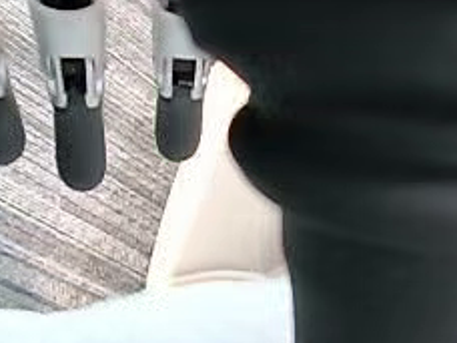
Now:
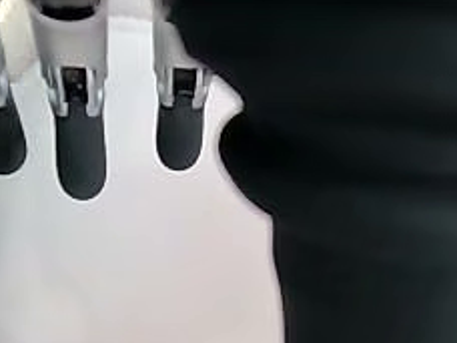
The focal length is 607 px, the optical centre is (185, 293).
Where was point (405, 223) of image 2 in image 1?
on the gripper
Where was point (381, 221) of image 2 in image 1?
on the gripper
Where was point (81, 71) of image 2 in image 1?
on the gripper
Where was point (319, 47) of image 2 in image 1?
on the gripper
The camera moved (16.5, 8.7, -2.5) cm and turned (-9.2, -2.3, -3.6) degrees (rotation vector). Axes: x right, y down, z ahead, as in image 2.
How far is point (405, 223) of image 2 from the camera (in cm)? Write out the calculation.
Match in image 1: it moves with the camera, so can't triangulate
Depth by eye ~ 6.2 cm
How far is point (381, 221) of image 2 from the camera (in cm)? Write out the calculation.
Match in image 1: it moves with the camera, so can't triangulate
Depth by eye ~ 6.3 cm
